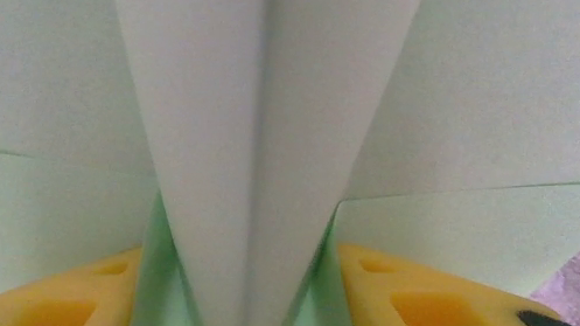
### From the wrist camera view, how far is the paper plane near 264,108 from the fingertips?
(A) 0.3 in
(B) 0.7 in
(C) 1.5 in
C

